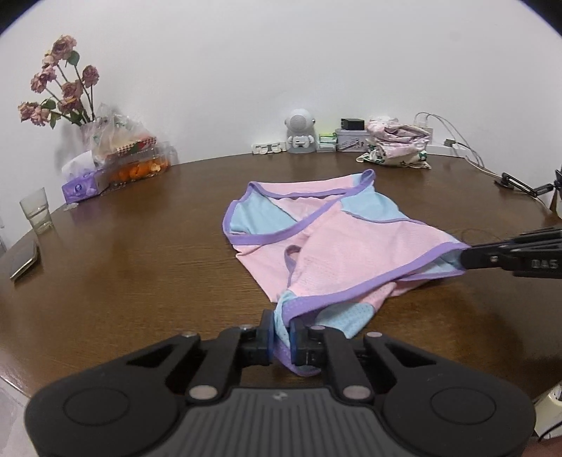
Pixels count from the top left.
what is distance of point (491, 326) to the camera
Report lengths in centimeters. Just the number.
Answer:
16.9
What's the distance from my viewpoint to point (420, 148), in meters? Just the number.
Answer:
0.500
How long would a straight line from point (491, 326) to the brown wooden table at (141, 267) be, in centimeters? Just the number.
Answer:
38.7
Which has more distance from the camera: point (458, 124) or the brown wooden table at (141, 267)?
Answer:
point (458, 124)
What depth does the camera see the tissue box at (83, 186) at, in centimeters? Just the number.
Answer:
61.8
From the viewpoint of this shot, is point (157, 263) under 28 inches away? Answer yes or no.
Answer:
yes
